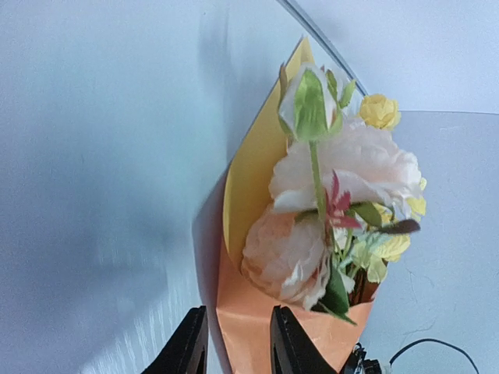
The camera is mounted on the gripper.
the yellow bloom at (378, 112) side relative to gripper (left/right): right
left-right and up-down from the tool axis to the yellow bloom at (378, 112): right by 13 centimetres; up by 5 centimetres
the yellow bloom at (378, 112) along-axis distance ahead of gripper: 18 centimetres
